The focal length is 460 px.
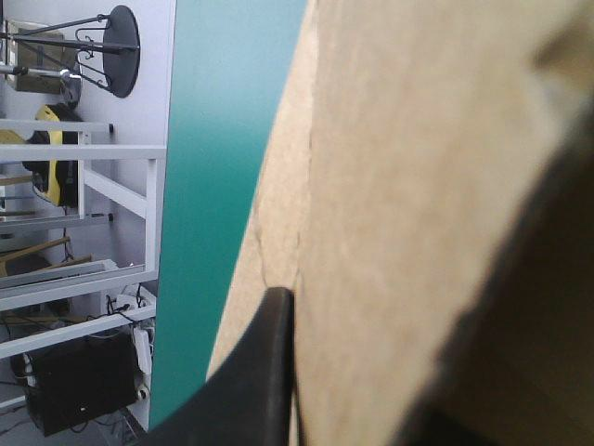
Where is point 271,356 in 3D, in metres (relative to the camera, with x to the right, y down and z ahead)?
(-0.004, 0.028, 0.083)

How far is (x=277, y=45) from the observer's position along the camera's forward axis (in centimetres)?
36.3

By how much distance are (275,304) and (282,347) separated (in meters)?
0.018

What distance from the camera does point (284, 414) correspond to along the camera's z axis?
6.7 centimetres

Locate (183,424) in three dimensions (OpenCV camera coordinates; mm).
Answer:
(-15, 31, 63)

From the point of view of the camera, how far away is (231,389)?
7.3cm

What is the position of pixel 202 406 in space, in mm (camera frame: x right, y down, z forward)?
(-13, 30, 68)

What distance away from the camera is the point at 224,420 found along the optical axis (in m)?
0.064

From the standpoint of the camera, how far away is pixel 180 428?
0.204 feet

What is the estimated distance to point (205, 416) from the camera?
65mm

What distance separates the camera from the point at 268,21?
37.0 centimetres

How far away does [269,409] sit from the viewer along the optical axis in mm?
66

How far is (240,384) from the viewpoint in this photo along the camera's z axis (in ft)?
0.244
